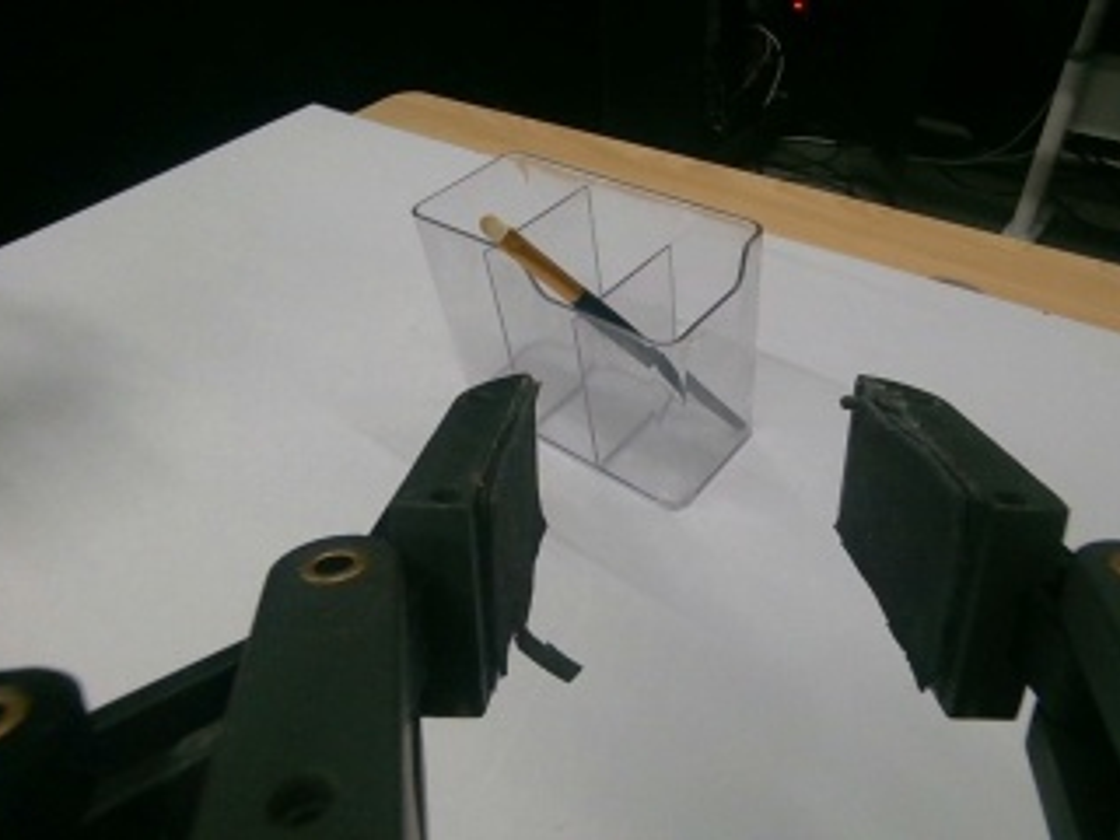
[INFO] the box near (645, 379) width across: 13.5 cm
